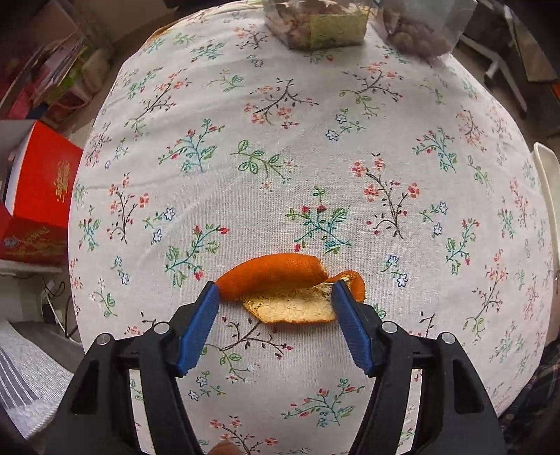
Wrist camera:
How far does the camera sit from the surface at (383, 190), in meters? 0.129 m.
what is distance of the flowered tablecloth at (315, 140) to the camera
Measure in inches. 5.4 in.
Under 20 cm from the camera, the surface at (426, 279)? Yep.
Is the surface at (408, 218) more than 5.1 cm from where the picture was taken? Yep.
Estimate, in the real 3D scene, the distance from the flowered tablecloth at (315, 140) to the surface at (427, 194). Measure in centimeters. 9.1 cm.
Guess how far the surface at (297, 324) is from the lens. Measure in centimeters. 12.1 cm.
